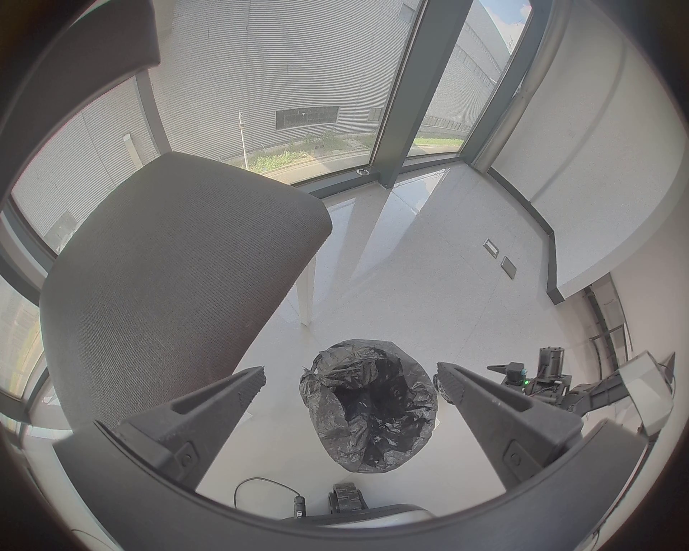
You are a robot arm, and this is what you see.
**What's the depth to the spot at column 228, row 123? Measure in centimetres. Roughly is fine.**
40 centimetres.

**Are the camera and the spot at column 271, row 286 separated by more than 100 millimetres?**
Yes.

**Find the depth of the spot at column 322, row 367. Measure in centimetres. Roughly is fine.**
30 centimetres.

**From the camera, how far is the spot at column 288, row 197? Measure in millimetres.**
185 millimetres.

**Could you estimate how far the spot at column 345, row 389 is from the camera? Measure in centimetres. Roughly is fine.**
31 centimetres.

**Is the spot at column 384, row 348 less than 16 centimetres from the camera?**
No.

